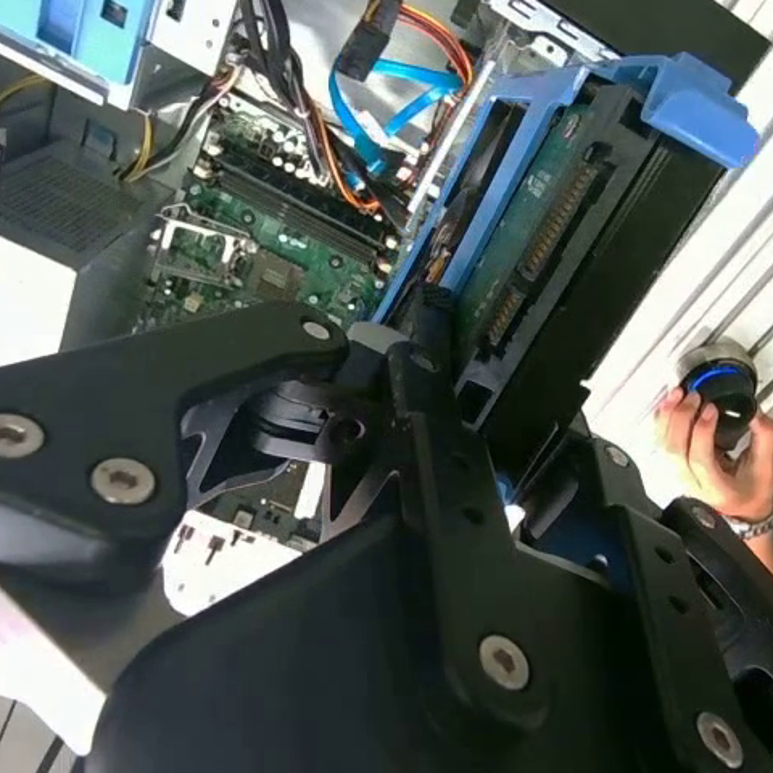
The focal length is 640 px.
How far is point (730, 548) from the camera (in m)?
0.11
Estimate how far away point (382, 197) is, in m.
0.42
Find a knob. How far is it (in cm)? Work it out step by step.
Location: (719, 395)
Opposite edges: (700, 347), (748, 425)
Span in the image = √((748 - 700)² + (425 - 347)²) = 92 px
Actual span ≈ 7.7 cm
Distance from the camera = focal length · actual span / span in the image = 640 · 7.7 / 92 = 53.6 cm
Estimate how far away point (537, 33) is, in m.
0.29
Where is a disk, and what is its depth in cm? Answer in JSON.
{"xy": [549, 274], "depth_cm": 11.7}
